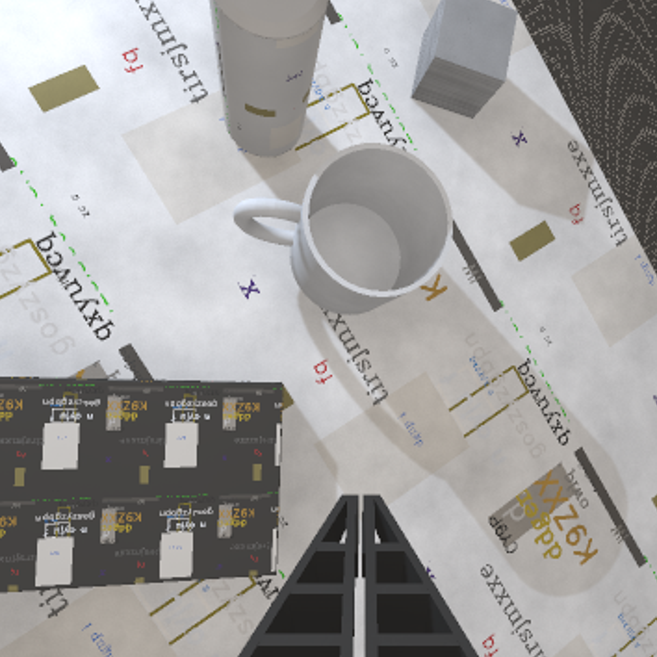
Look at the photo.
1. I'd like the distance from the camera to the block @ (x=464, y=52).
32.3 cm
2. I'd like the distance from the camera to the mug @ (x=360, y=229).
35.3 cm
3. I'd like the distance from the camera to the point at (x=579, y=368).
37.4 cm
